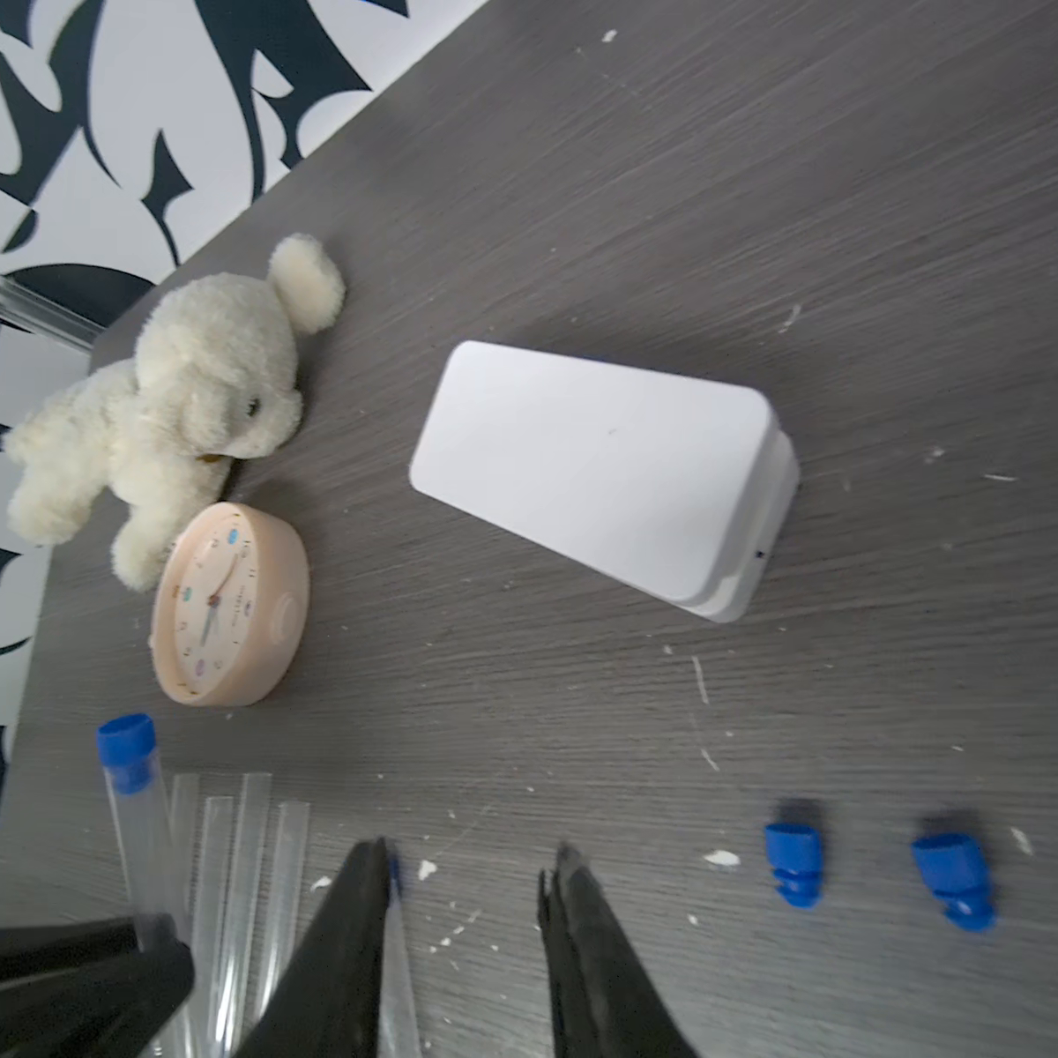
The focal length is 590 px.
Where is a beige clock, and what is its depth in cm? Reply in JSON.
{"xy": [234, 578], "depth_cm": 37.9}
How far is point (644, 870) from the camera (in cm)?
22.5
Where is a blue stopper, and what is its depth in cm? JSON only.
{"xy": [951, 865], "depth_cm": 16.2}
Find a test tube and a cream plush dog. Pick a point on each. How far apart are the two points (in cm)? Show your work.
Test tube: at (122, 736), depth ≈ 18.3 cm
Cream plush dog: at (140, 431), depth ≈ 34.8 cm
Difference across the image ≈ 14.6 cm
Depth difference = 34.8 - 18.3 = 16.5 cm
Straight-line distance = √(difference across the image² + depth difference²) = √(14.6² + 16.5²) = 22.0 cm
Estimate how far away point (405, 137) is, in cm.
44.7
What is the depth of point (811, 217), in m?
0.240
